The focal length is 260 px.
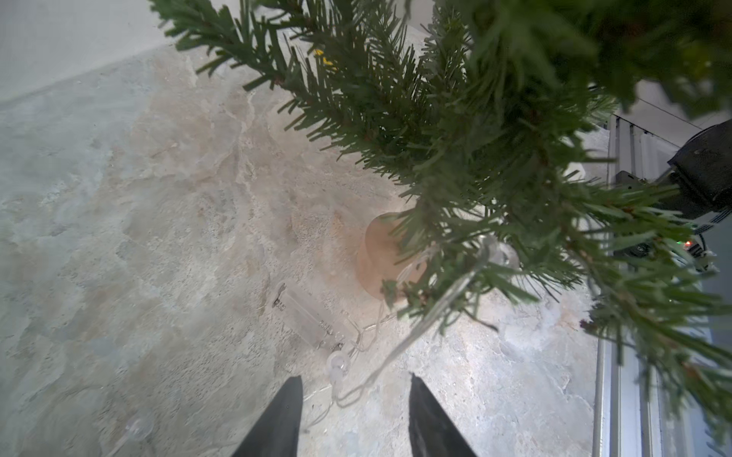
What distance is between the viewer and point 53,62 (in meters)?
0.34

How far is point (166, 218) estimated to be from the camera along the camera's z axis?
266 mm

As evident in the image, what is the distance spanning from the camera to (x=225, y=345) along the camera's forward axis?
0.22 m

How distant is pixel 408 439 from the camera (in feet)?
0.68

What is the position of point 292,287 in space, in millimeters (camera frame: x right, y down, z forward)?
(-63, 45, 254)

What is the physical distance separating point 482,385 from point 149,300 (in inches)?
12.36

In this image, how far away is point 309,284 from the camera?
10.17 inches

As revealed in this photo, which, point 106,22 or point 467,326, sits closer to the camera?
point 467,326

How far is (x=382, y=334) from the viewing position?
24.7 cm

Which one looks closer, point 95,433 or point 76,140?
point 95,433

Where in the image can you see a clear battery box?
[309, 317]

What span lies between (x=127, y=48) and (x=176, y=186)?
0.28 meters

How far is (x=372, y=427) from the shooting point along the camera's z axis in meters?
0.21

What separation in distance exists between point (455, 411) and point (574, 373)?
145 millimetres

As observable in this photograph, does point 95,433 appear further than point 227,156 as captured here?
No

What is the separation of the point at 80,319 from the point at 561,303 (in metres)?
0.48

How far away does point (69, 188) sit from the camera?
26.4 centimetres

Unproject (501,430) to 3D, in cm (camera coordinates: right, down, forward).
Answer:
(13.0, 15.8, 22.5)
